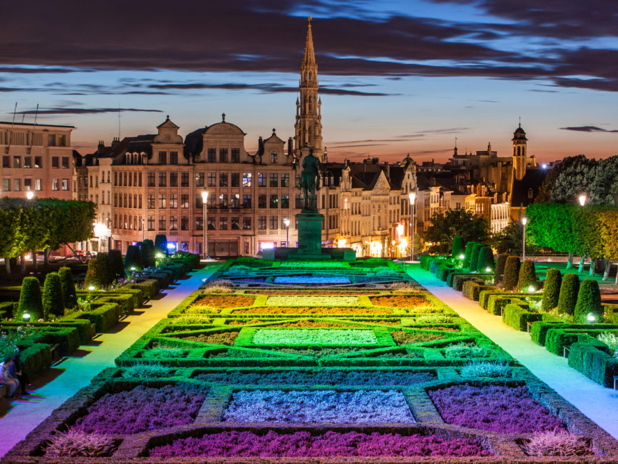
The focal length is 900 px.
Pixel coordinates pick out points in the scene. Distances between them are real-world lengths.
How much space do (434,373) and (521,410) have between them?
400cm

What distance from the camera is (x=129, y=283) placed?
41.2 m

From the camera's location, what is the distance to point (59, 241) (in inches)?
2233

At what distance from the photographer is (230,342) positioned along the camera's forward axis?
2751cm

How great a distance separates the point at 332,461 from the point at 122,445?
3.98 metres

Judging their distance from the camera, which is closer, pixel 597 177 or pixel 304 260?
pixel 304 260

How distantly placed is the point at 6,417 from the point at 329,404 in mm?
6874

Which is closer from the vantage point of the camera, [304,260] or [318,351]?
[318,351]

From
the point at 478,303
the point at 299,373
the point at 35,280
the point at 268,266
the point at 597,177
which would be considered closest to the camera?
the point at 299,373

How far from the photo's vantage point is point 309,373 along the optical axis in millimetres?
22737

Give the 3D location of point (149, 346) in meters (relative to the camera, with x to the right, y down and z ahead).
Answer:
(-4.70, 3.35, 26.68)

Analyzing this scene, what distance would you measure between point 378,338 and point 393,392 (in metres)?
6.94

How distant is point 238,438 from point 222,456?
116cm

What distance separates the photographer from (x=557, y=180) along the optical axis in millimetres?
77391

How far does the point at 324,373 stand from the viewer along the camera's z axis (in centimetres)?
2264

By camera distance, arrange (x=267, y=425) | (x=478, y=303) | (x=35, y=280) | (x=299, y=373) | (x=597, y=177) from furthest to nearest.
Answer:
(x=597, y=177)
(x=478, y=303)
(x=35, y=280)
(x=299, y=373)
(x=267, y=425)

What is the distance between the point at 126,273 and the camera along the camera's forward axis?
4723 centimetres

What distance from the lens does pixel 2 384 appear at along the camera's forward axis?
20.5 metres

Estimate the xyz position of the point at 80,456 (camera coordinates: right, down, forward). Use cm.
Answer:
(-406, 398, 1615)

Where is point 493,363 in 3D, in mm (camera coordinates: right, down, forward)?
(4964, 3527, 24213)

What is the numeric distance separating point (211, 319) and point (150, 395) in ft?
36.2

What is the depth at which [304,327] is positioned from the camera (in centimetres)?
3047

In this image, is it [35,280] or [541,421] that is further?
[35,280]
